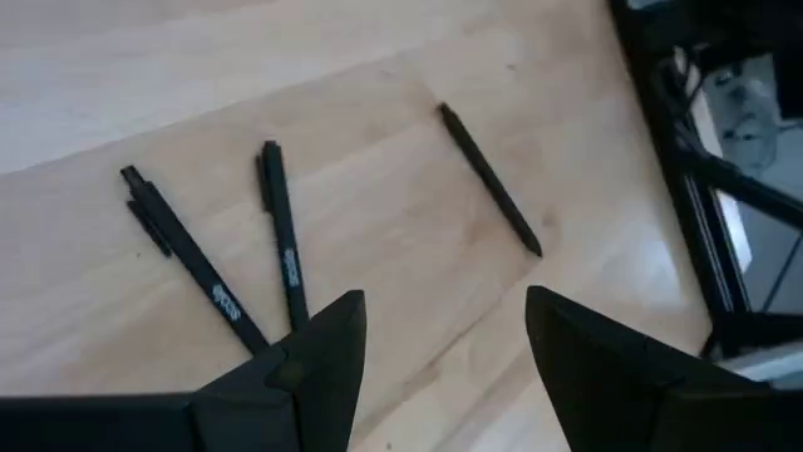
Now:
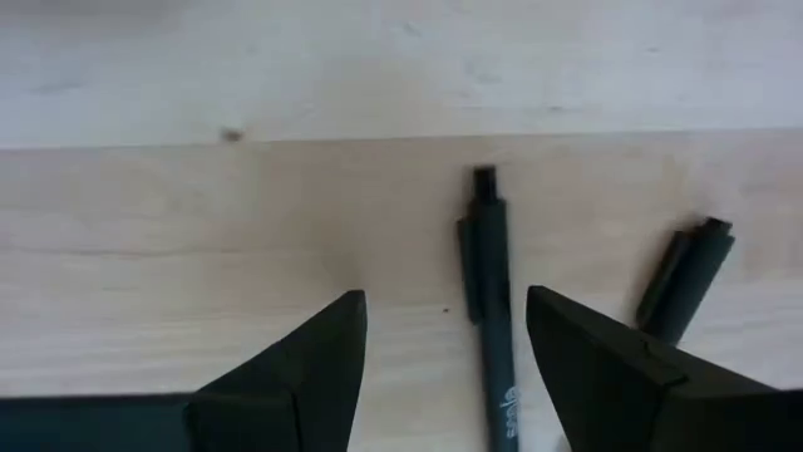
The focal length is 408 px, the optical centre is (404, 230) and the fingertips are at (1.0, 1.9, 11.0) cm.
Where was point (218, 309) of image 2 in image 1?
out of view
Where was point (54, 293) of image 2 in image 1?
out of view
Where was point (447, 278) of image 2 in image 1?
[132, 235]
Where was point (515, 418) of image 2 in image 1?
[231, 305]
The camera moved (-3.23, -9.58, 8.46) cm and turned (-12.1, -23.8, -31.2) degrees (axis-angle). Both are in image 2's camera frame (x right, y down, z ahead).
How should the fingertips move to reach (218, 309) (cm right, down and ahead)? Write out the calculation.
In image 1: out of view, so can't triangulate
Depth by eye: about 10.4 cm
Right of the camera = (x - centre x) * depth / focal length = (218 - 404) * 10.4 / 408 = -4.7 cm
Down from the camera = (y - centre y) * depth / focal length = (309 - 230) * 10.4 / 408 = 2.0 cm
Offset = (right, down, depth) - fingertips = (-4.7, 2.0, 10.4) - (1.0, 1.9, 11.0) = (-5.7, 0.1, -0.6) cm
Between the fingers? no
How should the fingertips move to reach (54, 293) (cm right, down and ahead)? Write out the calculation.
In image 1: out of view, so can't triangulate
Depth by eye: about 9.8 cm
Right of the camera = (x - centre x) * depth / focal length = (54 - 404) * 9.8 / 408 = -8.4 cm
Down from the camera = (y - centre y) * depth / focal length = (293 - 230) * 9.8 / 408 = 1.5 cm
Offset = (right, down, depth) - fingertips = (-8.4, 1.5, 9.8) - (1.0, 1.9, 11.0) = (-9.4, -0.4, -1.2) cm
Between the fingers? no
